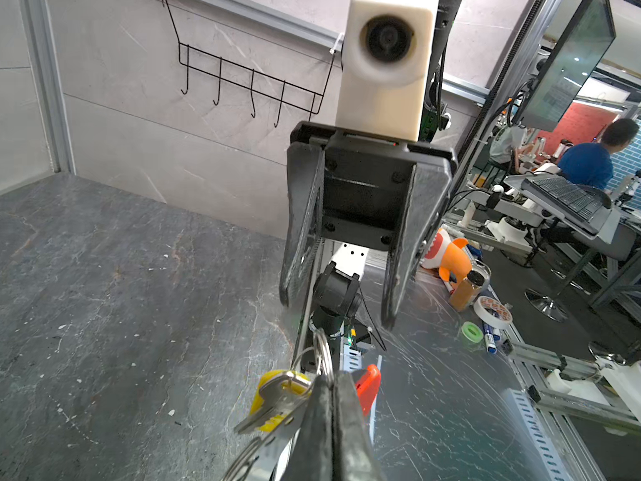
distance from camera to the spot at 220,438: 40.0 cm
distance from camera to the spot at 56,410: 38.1 cm
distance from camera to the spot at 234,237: 74.9 cm
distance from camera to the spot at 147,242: 65.3 cm
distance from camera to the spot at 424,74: 12.5 cm
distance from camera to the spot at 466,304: 73.3 cm
